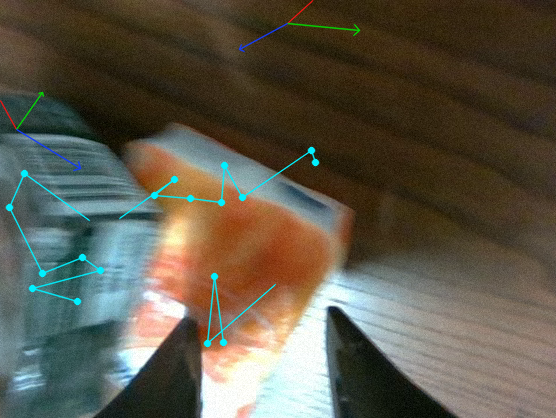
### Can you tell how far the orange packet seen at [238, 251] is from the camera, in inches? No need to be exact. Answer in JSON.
{"estimate_in": 3}

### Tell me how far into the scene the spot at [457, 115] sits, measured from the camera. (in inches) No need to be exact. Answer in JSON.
{"estimate_in": 4}

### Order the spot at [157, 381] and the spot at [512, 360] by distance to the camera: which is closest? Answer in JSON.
{"estimate": "spot at [157, 381]"}

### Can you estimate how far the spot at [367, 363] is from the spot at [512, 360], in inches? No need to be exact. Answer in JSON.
{"estimate_in": 3}

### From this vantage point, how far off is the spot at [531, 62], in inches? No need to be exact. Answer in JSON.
{"estimate_in": 3}

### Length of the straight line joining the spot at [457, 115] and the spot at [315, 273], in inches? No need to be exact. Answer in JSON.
{"estimate_in": 2}

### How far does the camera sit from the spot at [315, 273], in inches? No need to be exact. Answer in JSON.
{"estimate_in": 3}

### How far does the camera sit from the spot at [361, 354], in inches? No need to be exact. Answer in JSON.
{"estimate_in": 3}

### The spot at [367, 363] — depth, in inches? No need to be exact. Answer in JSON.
{"estimate_in": 3}

